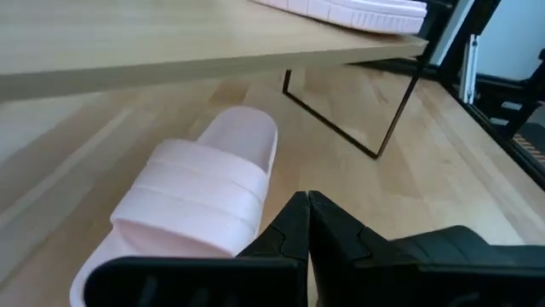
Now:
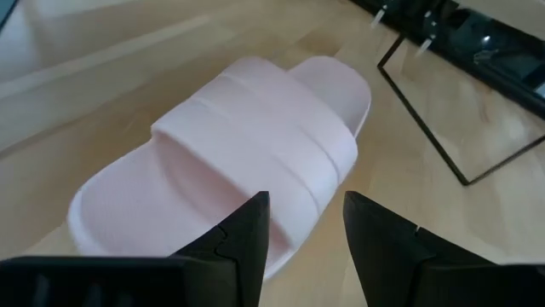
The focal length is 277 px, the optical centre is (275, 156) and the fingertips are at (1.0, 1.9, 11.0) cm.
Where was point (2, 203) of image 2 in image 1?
out of view
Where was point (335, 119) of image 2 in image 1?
[244, 162]
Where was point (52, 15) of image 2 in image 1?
out of view
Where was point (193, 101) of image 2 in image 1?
[138, 189]
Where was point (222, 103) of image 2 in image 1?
[158, 182]
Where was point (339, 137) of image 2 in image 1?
[250, 173]
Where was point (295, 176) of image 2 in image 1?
[225, 212]
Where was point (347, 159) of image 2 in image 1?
[261, 185]
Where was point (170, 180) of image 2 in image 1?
[136, 249]
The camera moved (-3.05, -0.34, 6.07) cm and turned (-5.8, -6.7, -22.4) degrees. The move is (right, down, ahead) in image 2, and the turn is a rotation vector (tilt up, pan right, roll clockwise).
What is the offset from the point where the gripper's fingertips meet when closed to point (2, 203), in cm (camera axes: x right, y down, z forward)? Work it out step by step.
In image 1: out of view, so can't triangulate
Depth ~ 12.5 cm
Right of the camera ~ -12.5 cm
Down from the camera ~ 2.1 cm
Offset = (right, down, depth) - fingertips = (-12.5, 2.1, 12.5) - (1.0, 1.9, 11.0) = (-13.5, 0.2, 1.5) cm
Between the fingers? no
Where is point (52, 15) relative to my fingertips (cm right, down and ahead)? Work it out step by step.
In image 1: out of view, so can't triangulate
Depth ~ 21.2 cm
Right of the camera ~ -17.3 cm
Down from the camera ~ -10.9 cm
Offset = (right, down, depth) - fingertips = (-17.3, -10.9, 21.2) - (1.0, 1.9, 11.0) = (-18.3, -12.8, 10.2) cm
Between the fingers? no
